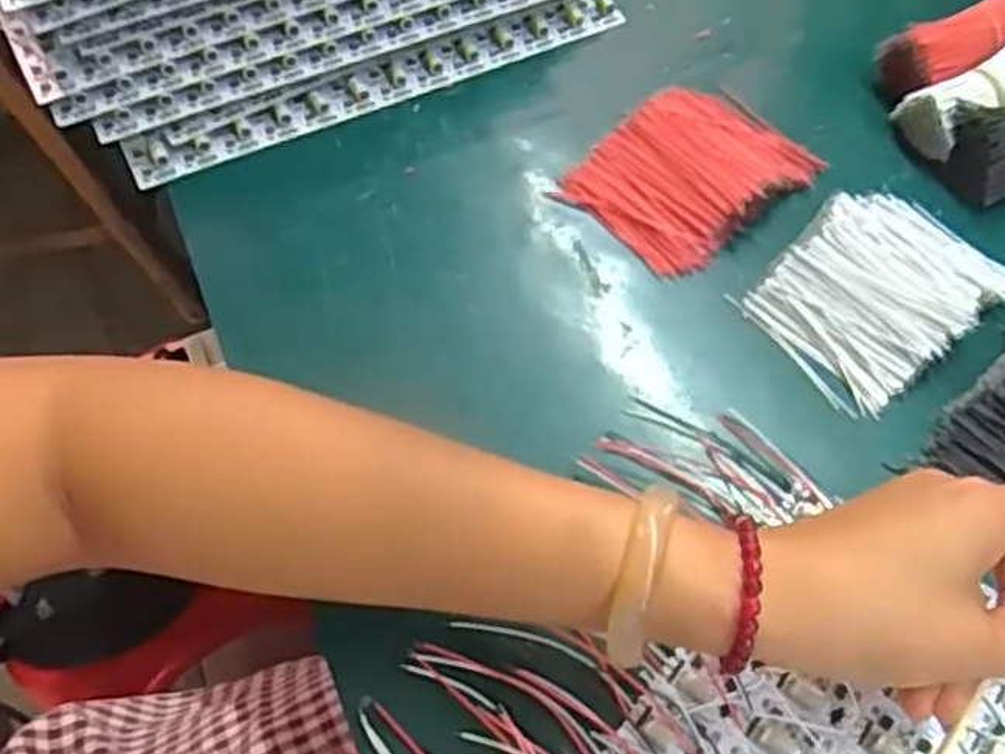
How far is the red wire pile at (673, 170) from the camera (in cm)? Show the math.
Edge pixels: (552, 195), (824, 165)
Physical span ≈ 14.2 cm
Span in pixels = √((824 − 552)² + (195 − 165)²) = 274 px
Focal length ≈ 930 px
Depth = focal length × physical span ÷ span in pixels = 930 × 14.2 ÷ 274 = 48.2 cm
